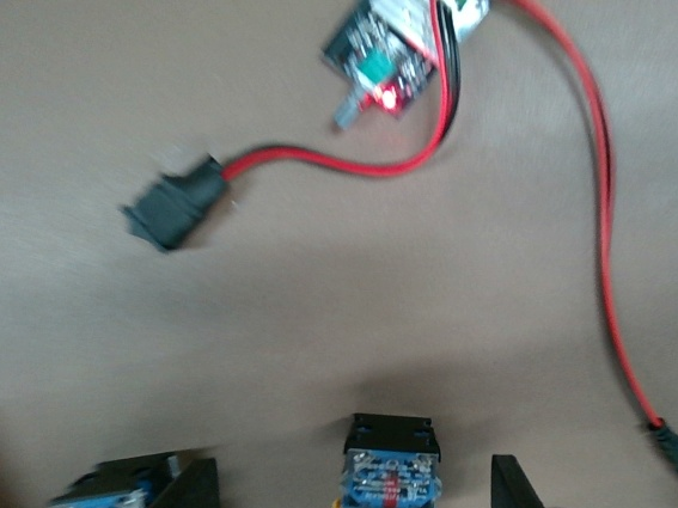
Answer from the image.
Operator: the black connector located at (176,203), width
Robot: 2.0cm
Operator: I'm curious how long the black connector located at (176,203) is.
Robot: 3.8cm
